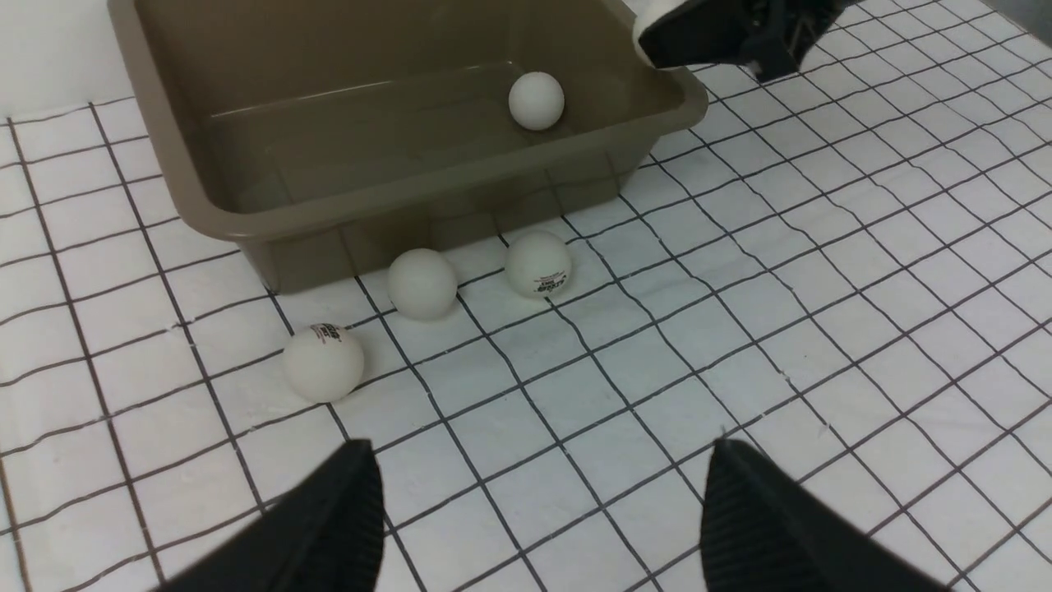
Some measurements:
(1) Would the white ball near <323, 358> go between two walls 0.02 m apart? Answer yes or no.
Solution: No
